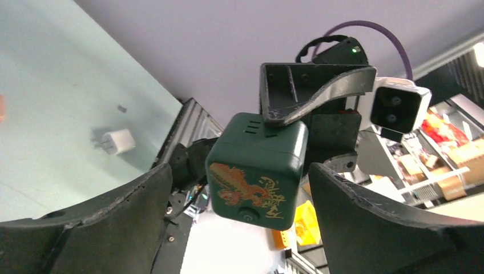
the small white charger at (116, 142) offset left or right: Left: 9.1 inches
